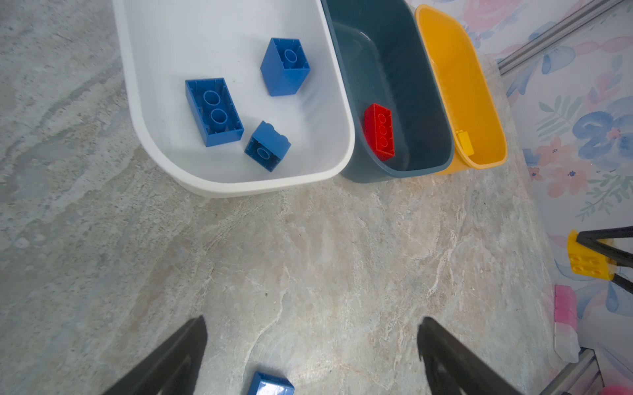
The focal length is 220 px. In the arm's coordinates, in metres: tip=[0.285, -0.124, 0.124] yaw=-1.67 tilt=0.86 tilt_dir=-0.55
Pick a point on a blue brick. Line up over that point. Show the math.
Blue brick: pixel (269, 144)
Spot straight below the gripper: (248, 301)
Gap right in the picture ≈ 0.000 m
Gap up in the picture ≈ 0.122 m
Picture right, in the arm's axes = (cos(yaw), sin(yaw)) = (cos(-1.67), sin(-1.67)) = (-0.099, -0.995)
Picture up, in the arm's axes = (-sin(yaw), cos(yaw)) = (0.995, -0.099)
Move = gap right * picture right + gap up * picture up = 0.000 * (-0.099, -0.995) + 0.122 * (0.995, -0.099) = (0.121, -0.012) m
Target = tip + move = (0.285, -0.124) + (0.121, -0.012) = (0.406, -0.136) m
Distance to move = sqrt(0.121^2 + (-0.012)^2) = 0.122 m
Lined up before moving (within 0.02 m)? 0.122 >= 0.02, so no
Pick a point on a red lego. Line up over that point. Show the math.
Red lego: pixel (379, 124)
Spot straight below the gripper: (248, 301)
Gap right in the picture ≈ 0.148 m
Gap up in the picture ≈ 0.194 m
Picture right, in the arm's axes = (cos(yaw), sin(yaw)) = (cos(-1.67), sin(-1.67)) = (-0.099, -0.995)
Picture up, in the arm's axes = (-sin(yaw), cos(yaw)) = (0.995, -0.099)
Move = gap right * picture right + gap up * picture up = 0.148 * (-0.099, -0.995) + 0.194 * (0.995, -0.099) = (0.178, -0.166) m
Target = tip + move = (0.285, -0.124) + (0.178, -0.166) = (0.463, -0.290) m
Distance to move = sqrt(0.178^2 + (-0.166)^2) = 0.243 m
Lined up before moving (within 0.02 m)? 0.243 >= 0.02, so no
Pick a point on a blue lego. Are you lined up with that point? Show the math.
Blue lego: pixel (218, 122)
Spot straight below the gripper: (248, 301)
Gap right in the picture ≈ -0.042 m
Gap up in the picture ≈ 0.136 m
Picture right, in the arm's axes = (cos(yaw), sin(yaw)) = (cos(-1.67), sin(-1.67)) = (-0.099, -0.995)
Picture up, in the arm's axes = (-sin(yaw), cos(yaw)) = (0.995, -0.099)
Move = gap right * picture right + gap up * picture up = -0.042 * (-0.099, -0.995) + 0.136 * (0.995, -0.099) = (0.139, 0.028) m
Target = tip + move = (0.285, -0.124) + (0.139, 0.028) = (0.424, -0.096) m
Distance to move = sqrt(0.139^2 + 0.028^2) = 0.142 m
Lined up (within 0.02 m)? 0.142 >= 0.02, so no
